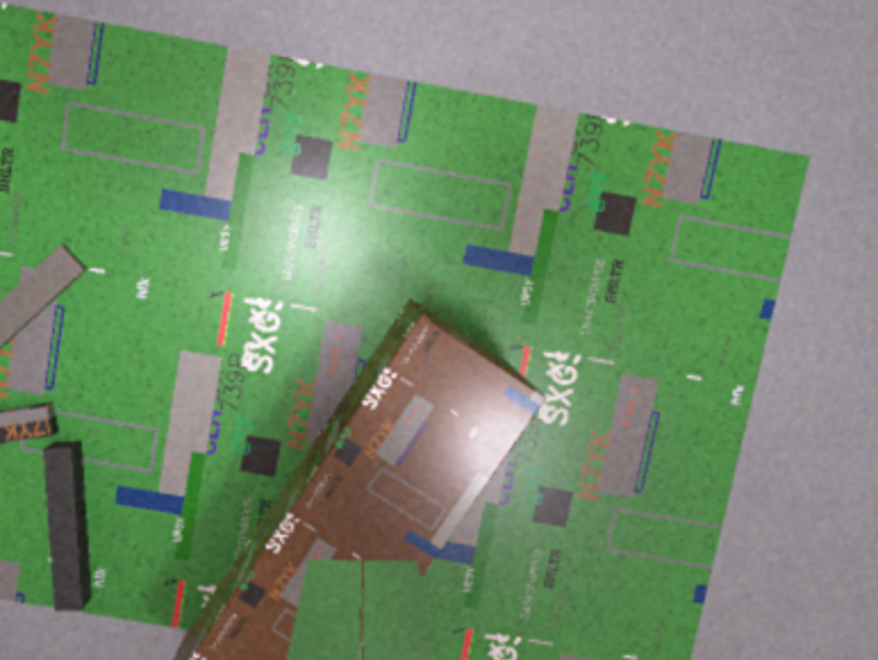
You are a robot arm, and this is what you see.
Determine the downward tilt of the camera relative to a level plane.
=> 80°
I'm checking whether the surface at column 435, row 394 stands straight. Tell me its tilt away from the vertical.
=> 90°
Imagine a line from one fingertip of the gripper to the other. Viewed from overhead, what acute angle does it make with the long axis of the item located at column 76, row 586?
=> 88°
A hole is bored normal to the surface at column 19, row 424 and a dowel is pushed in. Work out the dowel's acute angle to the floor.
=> 89°
